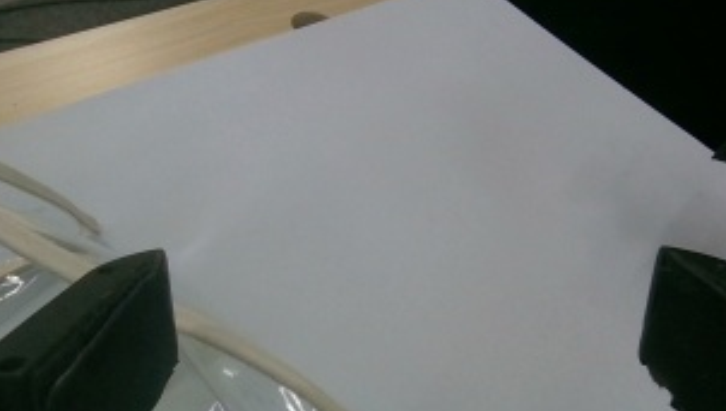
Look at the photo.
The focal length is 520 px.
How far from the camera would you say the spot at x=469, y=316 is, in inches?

15.0

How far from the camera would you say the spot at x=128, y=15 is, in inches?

59.6

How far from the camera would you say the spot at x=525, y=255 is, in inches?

16.9

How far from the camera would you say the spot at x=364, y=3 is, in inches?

25.0

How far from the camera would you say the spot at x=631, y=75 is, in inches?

29.6

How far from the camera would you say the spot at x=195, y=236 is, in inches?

14.3

